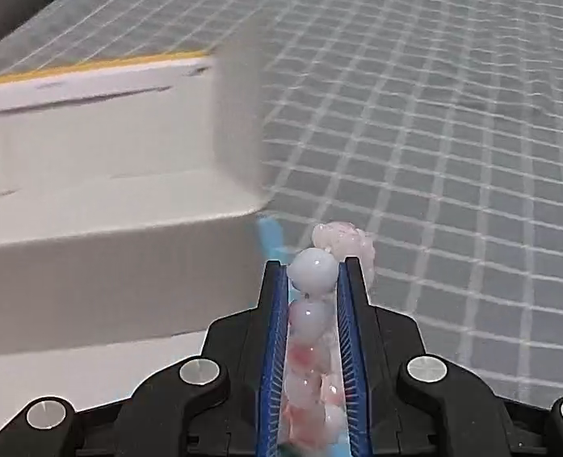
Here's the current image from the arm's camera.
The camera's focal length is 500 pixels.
Of the point at <560, 291> and the point at <411, 417>, the more distant from the viewpoint is the point at <560, 291>.
The point at <21, 355> lies at roughly thirty-four centimetres from the camera.
Between the point at <142, 354> and the point at <418, 425>, the greater distance from the camera belongs to the point at <142, 354>.
Looking through the camera, the point at <173, 341> is about thirty-six centimetres away.
The point at <363, 178> lies at roughly fifty centimetres from the camera.
